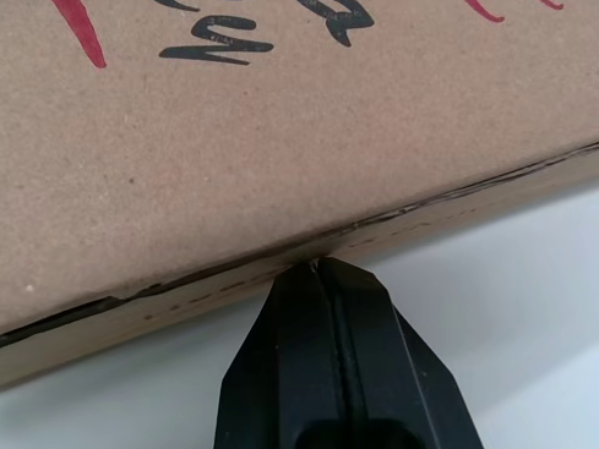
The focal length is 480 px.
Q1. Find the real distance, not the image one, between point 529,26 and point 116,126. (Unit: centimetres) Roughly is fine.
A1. Approximately 8 centimetres

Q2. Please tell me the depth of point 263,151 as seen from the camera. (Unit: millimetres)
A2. Approximately 66 millimetres

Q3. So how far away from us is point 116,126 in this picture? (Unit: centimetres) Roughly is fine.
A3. Approximately 6 centimetres

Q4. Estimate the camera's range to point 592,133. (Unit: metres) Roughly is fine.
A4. Approximately 0.08 metres

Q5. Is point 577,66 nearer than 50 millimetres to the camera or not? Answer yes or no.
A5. No

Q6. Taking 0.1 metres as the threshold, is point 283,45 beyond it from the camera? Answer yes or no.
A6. No

